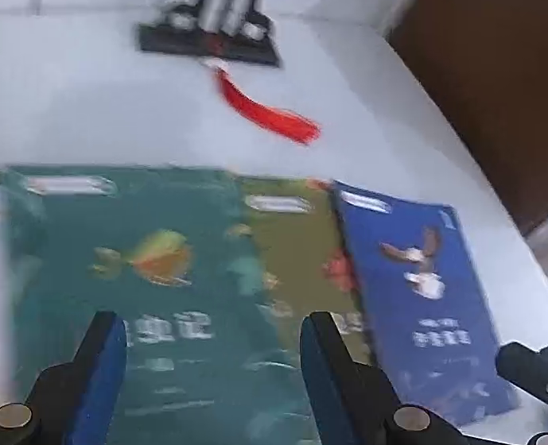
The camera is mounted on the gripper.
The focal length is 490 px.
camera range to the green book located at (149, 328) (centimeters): 27
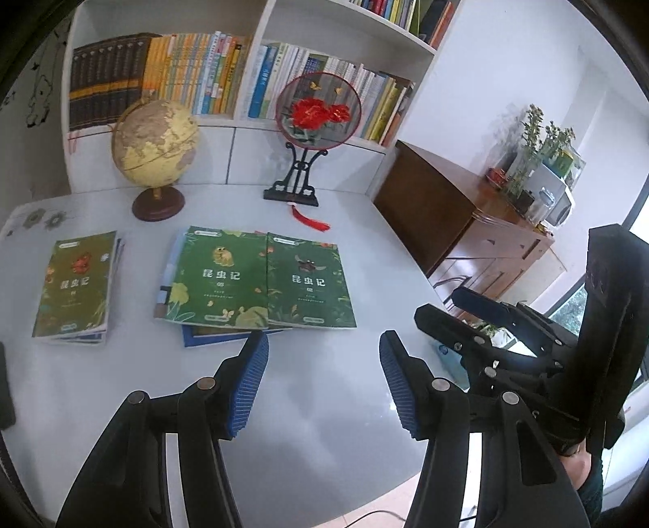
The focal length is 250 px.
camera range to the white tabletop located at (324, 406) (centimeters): 33
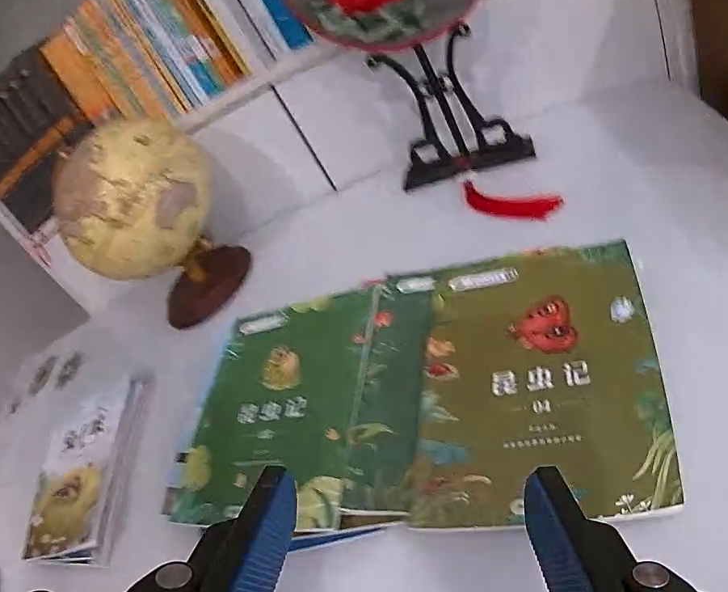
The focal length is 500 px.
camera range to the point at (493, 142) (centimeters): 53
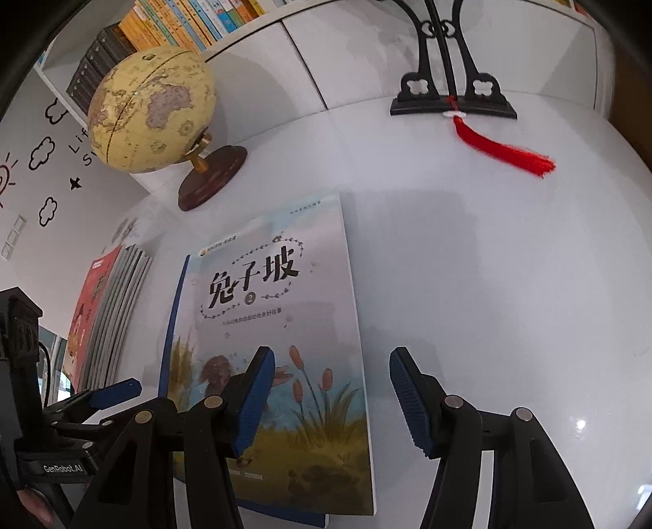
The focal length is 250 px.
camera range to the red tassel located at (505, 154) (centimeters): 16
